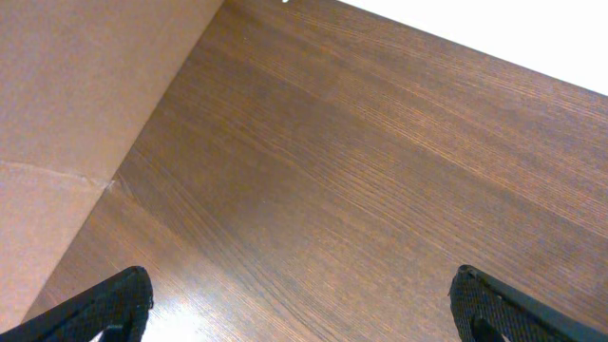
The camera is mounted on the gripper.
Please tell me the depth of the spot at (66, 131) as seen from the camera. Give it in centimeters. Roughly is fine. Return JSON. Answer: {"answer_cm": 42}
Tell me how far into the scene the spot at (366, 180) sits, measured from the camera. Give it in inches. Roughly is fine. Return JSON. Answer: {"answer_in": 16}
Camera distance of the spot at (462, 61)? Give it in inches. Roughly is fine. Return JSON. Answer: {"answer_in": 16}
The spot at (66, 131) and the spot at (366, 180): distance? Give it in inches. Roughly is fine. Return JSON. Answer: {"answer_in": 16}
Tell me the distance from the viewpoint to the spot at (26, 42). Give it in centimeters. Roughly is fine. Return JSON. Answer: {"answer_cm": 34}
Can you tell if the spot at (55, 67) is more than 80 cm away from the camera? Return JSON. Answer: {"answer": false}
